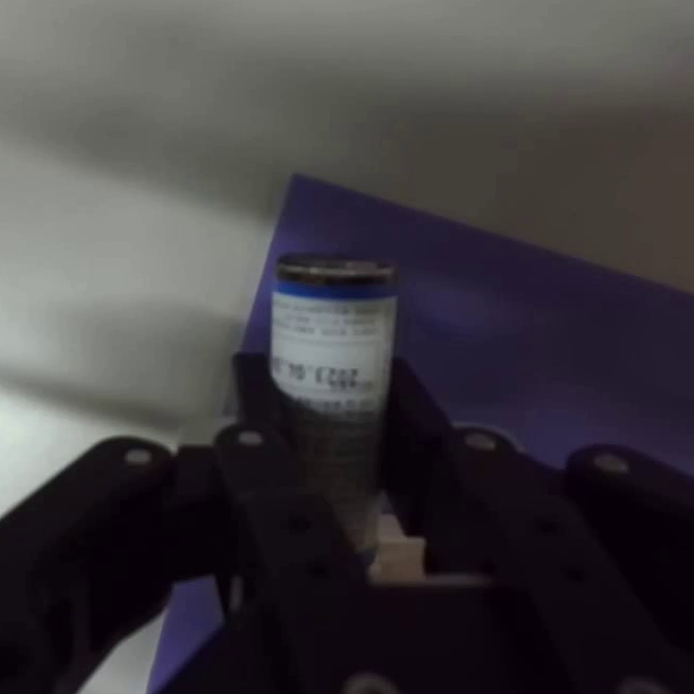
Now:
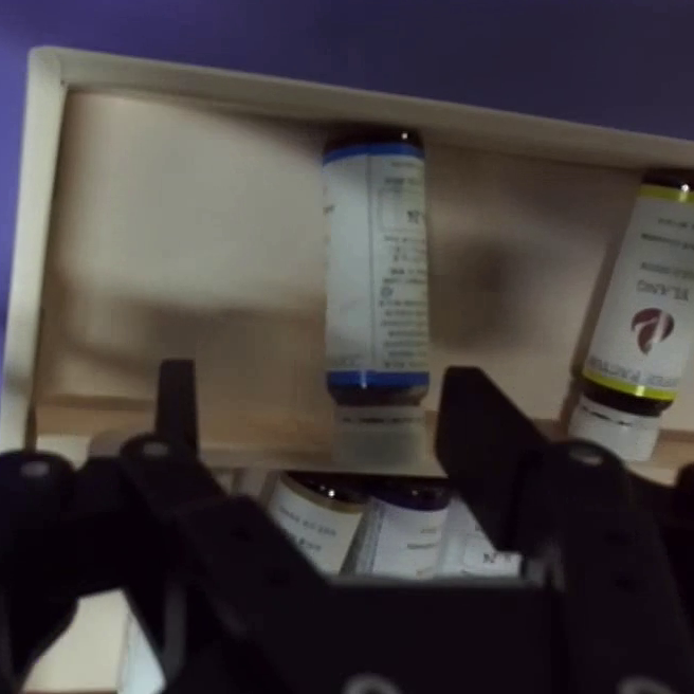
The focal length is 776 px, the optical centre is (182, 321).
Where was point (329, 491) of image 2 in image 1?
out of view
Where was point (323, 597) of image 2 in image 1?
on the gripper
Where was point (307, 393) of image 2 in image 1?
out of view
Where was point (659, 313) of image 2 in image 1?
out of view
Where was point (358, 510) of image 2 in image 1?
out of view
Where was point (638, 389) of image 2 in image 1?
out of view
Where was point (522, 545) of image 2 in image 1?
on the gripper
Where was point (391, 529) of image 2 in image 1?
out of view
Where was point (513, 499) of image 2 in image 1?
on the gripper
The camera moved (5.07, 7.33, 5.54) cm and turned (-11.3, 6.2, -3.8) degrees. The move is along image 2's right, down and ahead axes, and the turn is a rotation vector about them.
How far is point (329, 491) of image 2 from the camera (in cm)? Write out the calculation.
Same point in image 1: out of view, so can't triangulate
Estimated depth ~ 20.2 cm
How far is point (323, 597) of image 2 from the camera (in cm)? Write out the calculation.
Same point in image 1: it moves with the camera, so can't triangulate
Estimated depth ~ 8.3 cm
